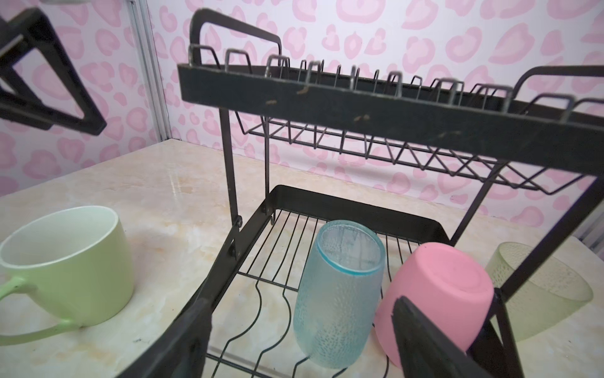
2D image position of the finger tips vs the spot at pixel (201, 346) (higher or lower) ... higher
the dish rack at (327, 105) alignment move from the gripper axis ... 0.015 m to the right, 0.076 m up
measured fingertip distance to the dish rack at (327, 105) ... 0.091 m
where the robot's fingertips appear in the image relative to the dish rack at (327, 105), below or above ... below
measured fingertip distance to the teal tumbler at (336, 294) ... 0.079 m
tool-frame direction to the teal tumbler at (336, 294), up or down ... down
